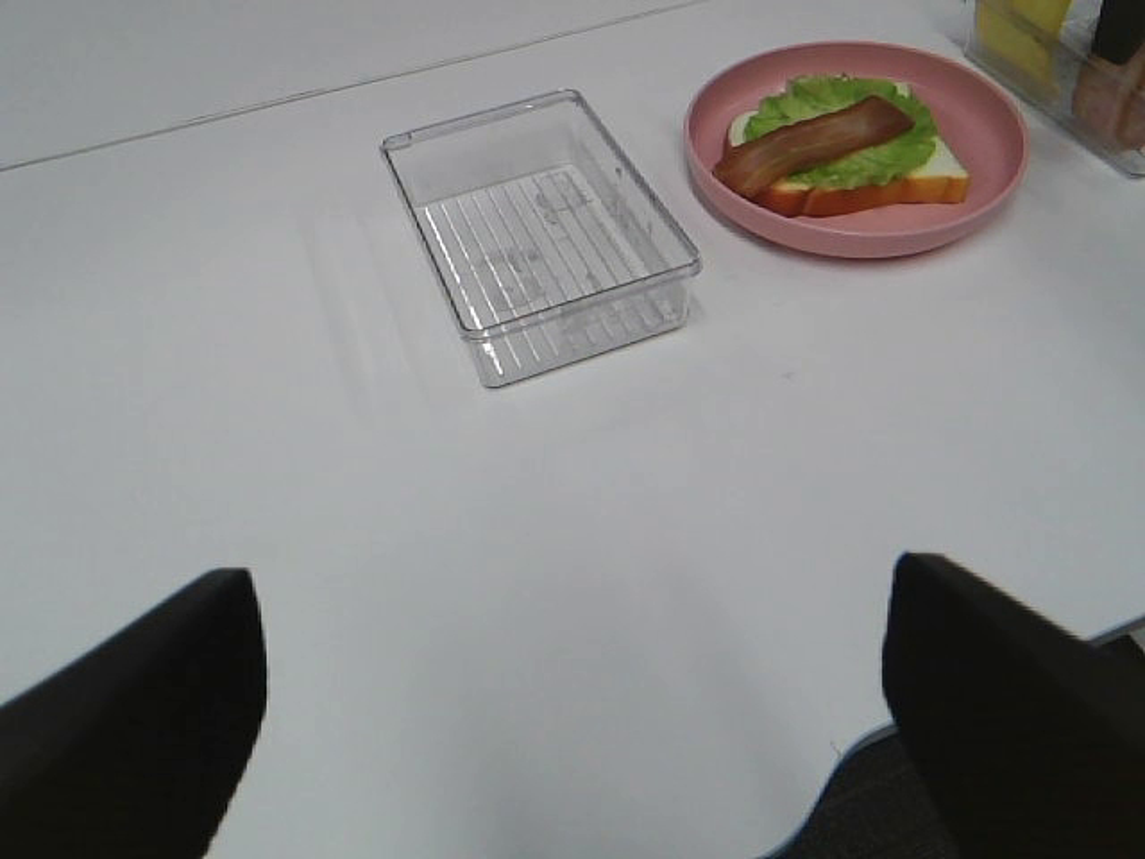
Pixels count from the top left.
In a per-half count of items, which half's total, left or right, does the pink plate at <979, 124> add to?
right
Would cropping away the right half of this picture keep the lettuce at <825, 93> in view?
no
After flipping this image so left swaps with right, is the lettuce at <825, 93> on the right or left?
left
